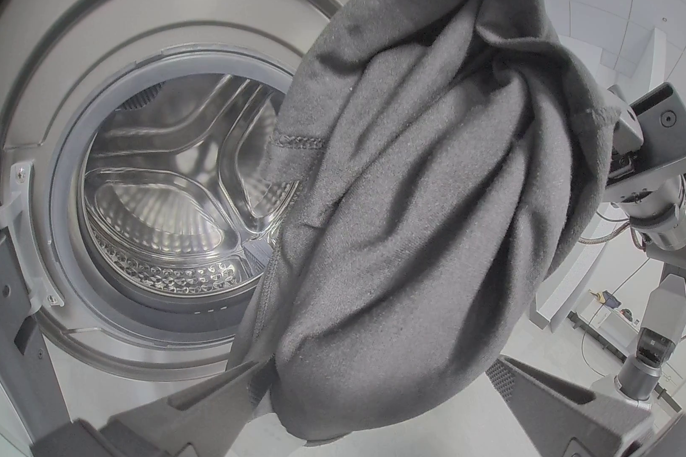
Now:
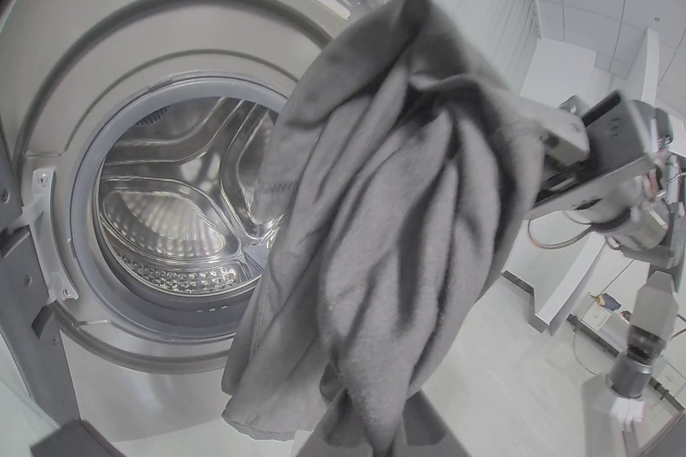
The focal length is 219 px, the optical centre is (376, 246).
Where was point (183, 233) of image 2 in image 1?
[179, 228]
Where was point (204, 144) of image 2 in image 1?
[202, 133]
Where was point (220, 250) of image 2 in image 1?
[219, 245]
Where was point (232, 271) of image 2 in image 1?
[232, 268]
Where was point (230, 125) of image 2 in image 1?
[229, 112]
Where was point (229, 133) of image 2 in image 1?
[228, 120]
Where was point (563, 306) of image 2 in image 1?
[565, 303]
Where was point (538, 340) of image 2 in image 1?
[539, 336]
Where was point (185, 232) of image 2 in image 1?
[181, 226]
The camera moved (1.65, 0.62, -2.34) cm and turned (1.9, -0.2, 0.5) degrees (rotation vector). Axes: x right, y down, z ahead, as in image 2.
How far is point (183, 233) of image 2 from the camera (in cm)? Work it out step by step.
Match in image 1: (179, 228)
Lens distortion: too large to triangulate
Estimated depth: about 38.9 cm
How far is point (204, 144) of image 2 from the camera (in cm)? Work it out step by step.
Match in image 1: (202, 133)
Lens distortion: too large to triangulate
Estimated depth: about 34.0 cm
